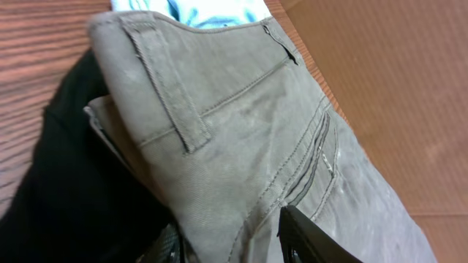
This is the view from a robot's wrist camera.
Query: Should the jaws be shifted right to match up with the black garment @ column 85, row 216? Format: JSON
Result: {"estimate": false}
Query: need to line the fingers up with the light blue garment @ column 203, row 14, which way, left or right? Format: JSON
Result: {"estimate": "left"}
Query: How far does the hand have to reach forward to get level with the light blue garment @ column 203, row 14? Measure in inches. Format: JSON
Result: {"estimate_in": 4.4}
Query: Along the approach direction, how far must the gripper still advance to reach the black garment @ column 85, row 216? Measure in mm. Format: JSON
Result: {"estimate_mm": 6}
